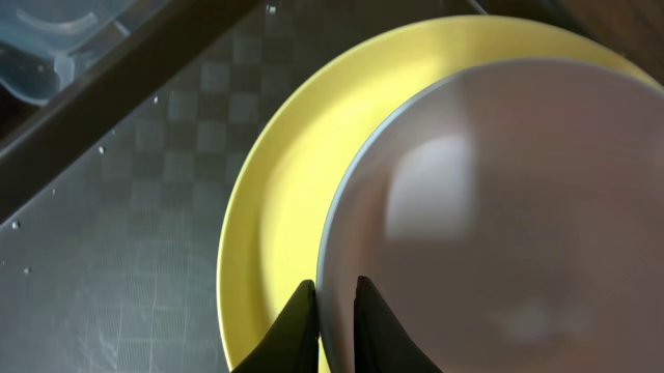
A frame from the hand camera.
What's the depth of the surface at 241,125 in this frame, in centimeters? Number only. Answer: 13.8
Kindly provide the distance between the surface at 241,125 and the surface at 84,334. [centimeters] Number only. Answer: 10.2
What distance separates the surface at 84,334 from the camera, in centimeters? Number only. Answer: 13.0
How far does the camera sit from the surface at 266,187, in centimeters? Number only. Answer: 12.4
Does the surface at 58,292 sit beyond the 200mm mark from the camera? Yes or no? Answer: No.
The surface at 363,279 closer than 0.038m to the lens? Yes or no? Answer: No.
